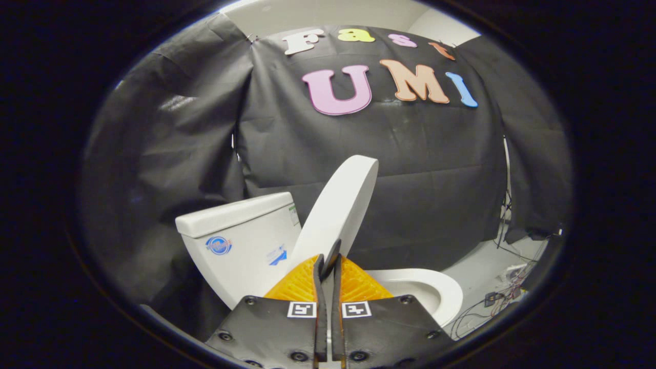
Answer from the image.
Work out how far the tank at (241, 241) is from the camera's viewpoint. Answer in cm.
Approx. 25.6 cm
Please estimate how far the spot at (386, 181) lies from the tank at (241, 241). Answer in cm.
Approx. 53.2 cm
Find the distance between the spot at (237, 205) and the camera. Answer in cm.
Approx. 27.0 cm
